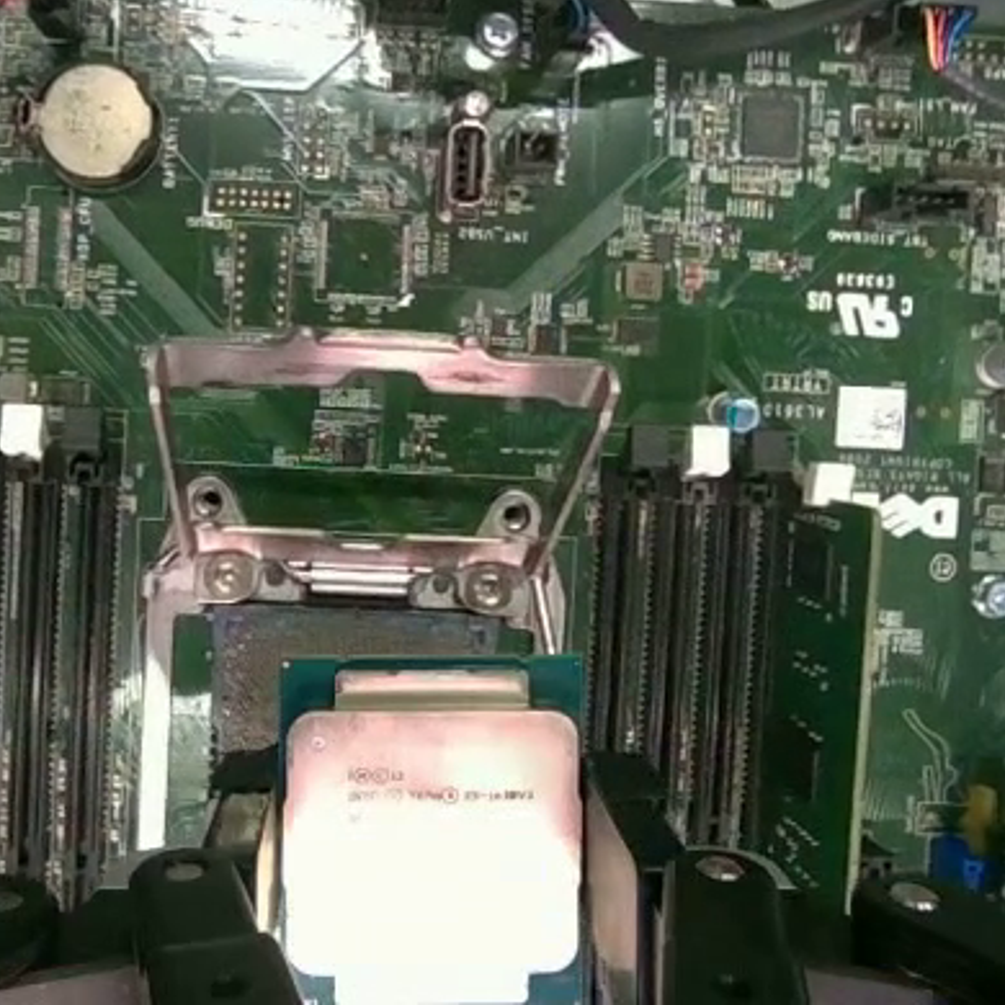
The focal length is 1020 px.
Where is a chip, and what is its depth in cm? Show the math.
Pixel: (774, 122)
Edge pixels: (771, 94), (771, 158)
Size in the image = 158 − 94 = 64 px
Real size ≈ 1.2 cm
Distance from the camera = focal length × real size / size in the image = 1020 × 1.2 / 64 = 19.1 cm
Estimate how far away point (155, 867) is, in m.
0.107
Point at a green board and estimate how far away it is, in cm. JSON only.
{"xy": [676, 233], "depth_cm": 19.0}
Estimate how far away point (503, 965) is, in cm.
14.2
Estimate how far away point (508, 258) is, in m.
0.189
